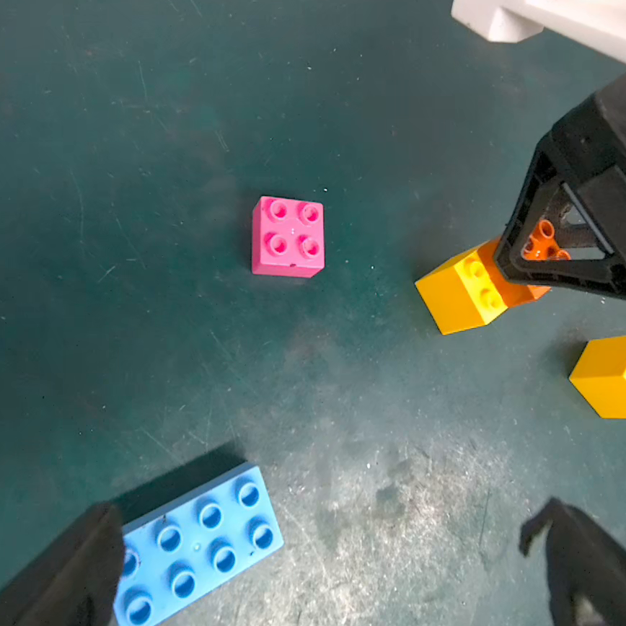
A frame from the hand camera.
> i wonder if the pink square studded plastic brick at pixel <289, 222> is wider than 1.4 cm
Yes or no?
yes
> Length of the straight line joining the blue brick at pixel <197, 540> and the yellow brick at pixel <625, 378>?
Best guess: 22.4 cm.
> What's the distance from my viewpoint to the pink square studded plastic brick at pixel <289, 222>?
Maybe 22.8 cm.
